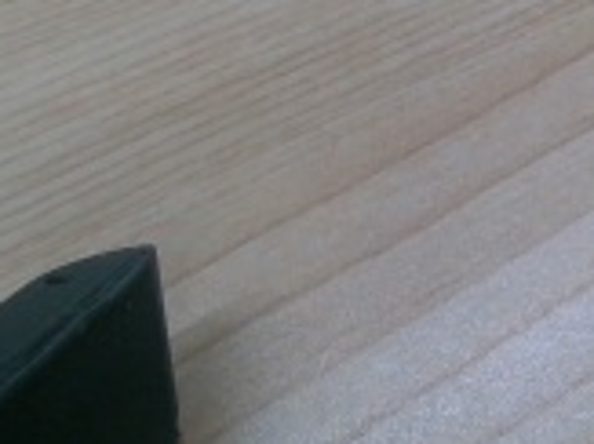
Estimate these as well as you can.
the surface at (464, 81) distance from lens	12 cm
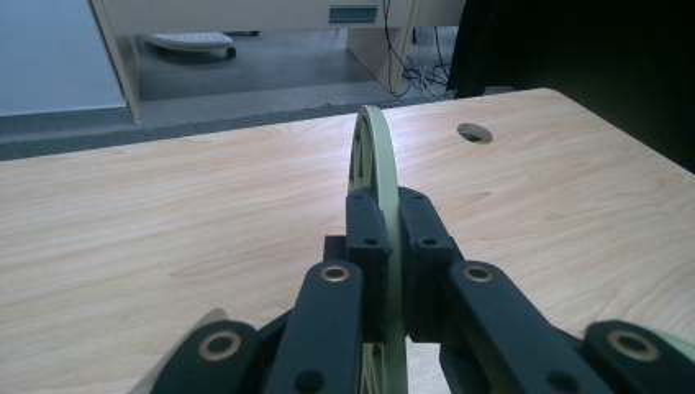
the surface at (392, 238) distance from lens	9 cm
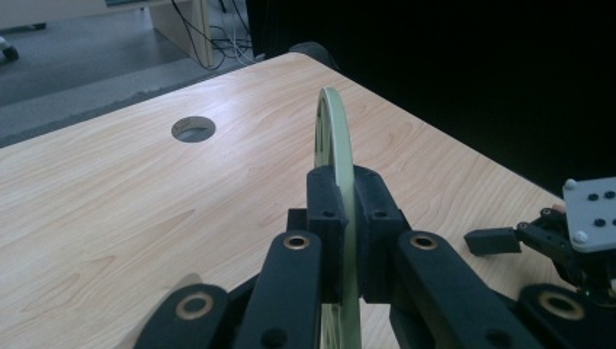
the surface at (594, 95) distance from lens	66 cm
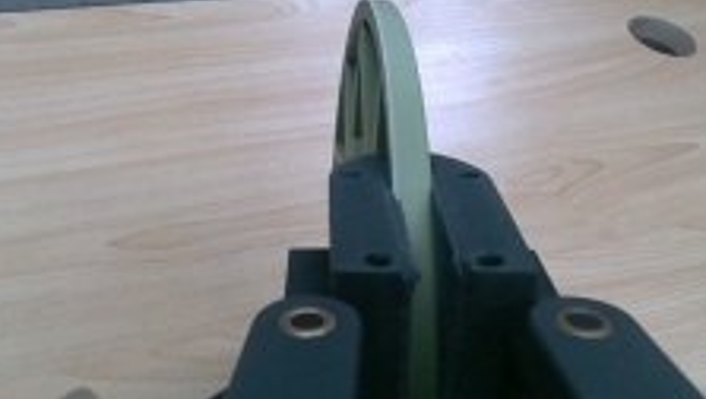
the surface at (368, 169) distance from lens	11 cm
